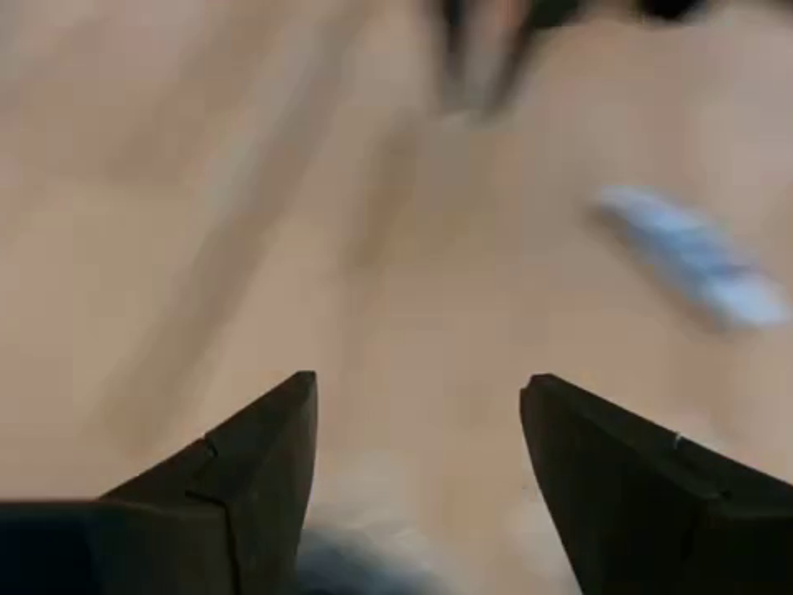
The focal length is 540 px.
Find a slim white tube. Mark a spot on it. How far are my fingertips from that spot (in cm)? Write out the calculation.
Where the fingertips would meet: pixel (418, 394), depth ≈ 10.9 cm
Slim white tube: pixel (694, 257), depth ≈ 26.8 cm
Forward = object depth - fingertip depth = 26.8 - 10.9 = 15.9 cm
Right of the fingertips ≈ 15.4 cm
Down from the fingertips ≈ -4.1 cm
Straight-line distance = √(forward² + right² + down²) = √(15.9² + 15.4² + (-4.1)²) = 22.5 cm
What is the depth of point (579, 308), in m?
0.261
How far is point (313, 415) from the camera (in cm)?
9.6
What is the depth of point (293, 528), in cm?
8.7
